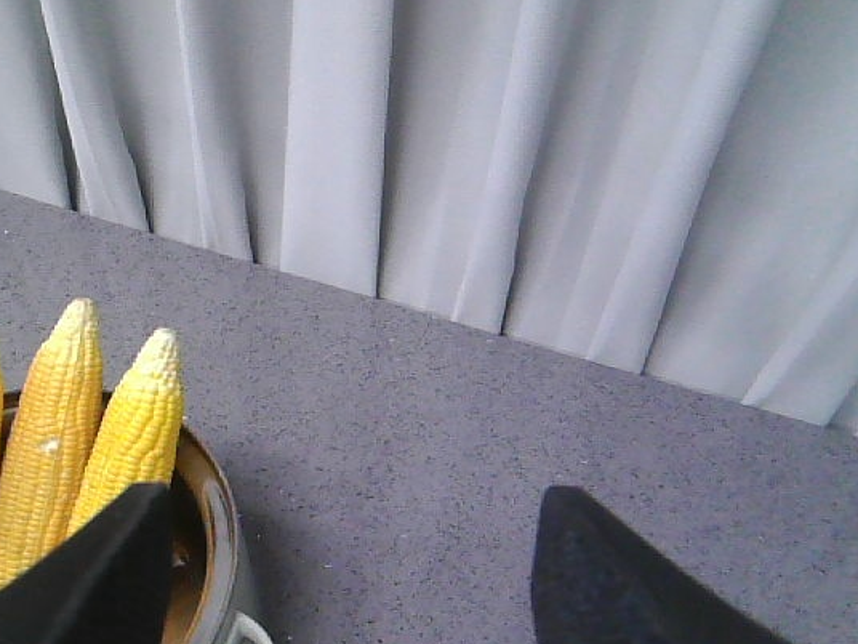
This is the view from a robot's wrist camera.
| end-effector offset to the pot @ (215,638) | left by 0.067 m, down by 0.202 m, forward by 0.210 m |
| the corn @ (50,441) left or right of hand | left |
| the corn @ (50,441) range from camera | 0.445 m |
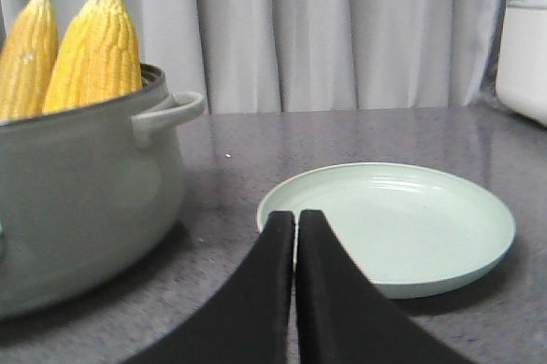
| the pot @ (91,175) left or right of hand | left |
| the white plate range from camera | 0.379 m |
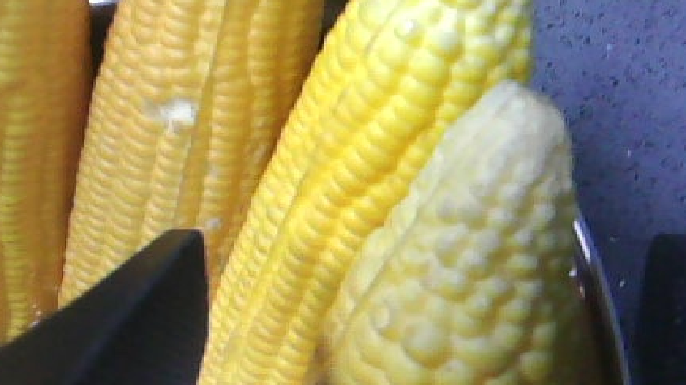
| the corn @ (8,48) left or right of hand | left |
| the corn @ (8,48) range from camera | 0.166 m |
